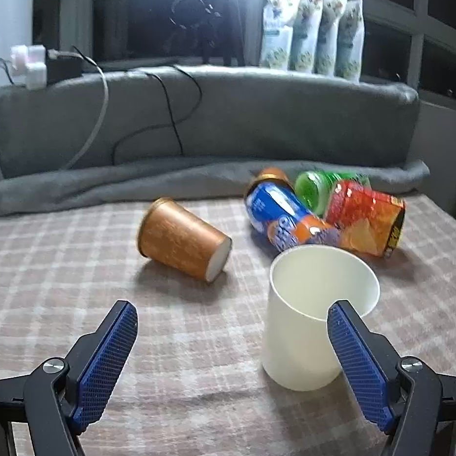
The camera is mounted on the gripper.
Q1. What width must the gripper clear to close on the orange paper cup at (174, 237)?
(A) 0.029 m
(B) 0.060 m
A1. (B)

Q2. length the orange paper cup at (174, 237) please
(A) 0.143 m
(B) 0.099 m
A2. (B)

Q3. Estimate the real-world distance between the orange paper cup at (174, 237) and the grey blanket at (180, 178).
(A) 0.079 m
(B) 0.120 m
(C) 0.182 m
(D) 0.052 m
A3. (C)

Q4. Is the white cup at (307, 277) or the orange paper cup at (174, 237) the nearer one?
(A) the orange paper cup
(B) the white cup
A4. (B)

